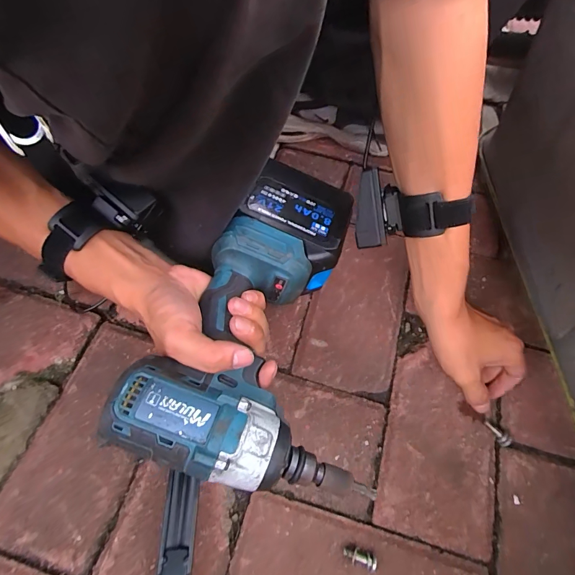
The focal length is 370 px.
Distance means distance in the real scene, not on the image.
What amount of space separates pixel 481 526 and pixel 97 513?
36.4cm

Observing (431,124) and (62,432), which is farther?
(62,432)

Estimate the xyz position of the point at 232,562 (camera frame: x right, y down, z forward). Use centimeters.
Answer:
(-5.0, 24.7, 33.4)

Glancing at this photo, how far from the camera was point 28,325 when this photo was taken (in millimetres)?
428

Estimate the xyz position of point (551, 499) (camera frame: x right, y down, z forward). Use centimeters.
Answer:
(26.2, 21.1, 36.9)

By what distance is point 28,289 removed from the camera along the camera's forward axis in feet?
1.51

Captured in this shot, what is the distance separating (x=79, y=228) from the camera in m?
0.30

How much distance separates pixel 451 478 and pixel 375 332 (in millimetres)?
166

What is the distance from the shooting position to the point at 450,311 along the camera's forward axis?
0.32m

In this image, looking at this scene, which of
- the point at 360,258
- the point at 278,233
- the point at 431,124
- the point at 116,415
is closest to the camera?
the point at 116,415

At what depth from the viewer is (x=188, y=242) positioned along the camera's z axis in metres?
0.36

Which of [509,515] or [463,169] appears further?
[509,515]

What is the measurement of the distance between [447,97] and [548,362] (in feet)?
1.12

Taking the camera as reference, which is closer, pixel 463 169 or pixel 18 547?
pixel 463 169

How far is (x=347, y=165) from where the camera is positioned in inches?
22.85

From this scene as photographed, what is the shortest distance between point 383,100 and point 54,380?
0.43 metres

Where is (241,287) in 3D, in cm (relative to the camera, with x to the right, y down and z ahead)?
(-4.0, 0.0, 31.9)

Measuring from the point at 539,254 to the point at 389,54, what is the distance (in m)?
0.26

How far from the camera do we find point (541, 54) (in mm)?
384

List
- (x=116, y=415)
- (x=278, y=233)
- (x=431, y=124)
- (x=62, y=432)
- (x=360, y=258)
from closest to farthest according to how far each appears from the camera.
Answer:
(x=116, y=415) → (x=431, y=124) → (x=278, y=233) → (x=62, y=432) → (x=360, y=258)

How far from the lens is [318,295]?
46.5 cm

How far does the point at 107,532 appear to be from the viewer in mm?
346

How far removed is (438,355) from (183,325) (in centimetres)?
23.5
